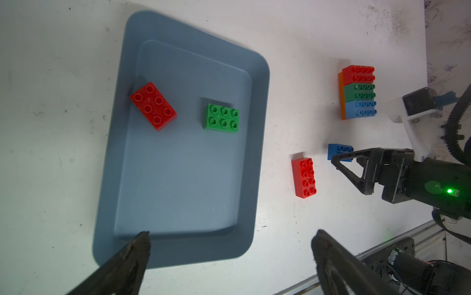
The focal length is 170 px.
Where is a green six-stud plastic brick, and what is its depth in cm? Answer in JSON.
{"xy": [221, 118], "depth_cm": 23.6}
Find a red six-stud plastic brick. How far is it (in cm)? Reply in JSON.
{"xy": [153, 105], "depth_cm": 20.3}
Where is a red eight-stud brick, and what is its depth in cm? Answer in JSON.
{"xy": [358, 74], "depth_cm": 32.3}
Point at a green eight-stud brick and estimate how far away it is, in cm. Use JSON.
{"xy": [359, 91], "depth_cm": 32.6}
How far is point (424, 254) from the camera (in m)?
0.49
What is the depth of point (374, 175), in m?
0.25
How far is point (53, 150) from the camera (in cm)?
18.4
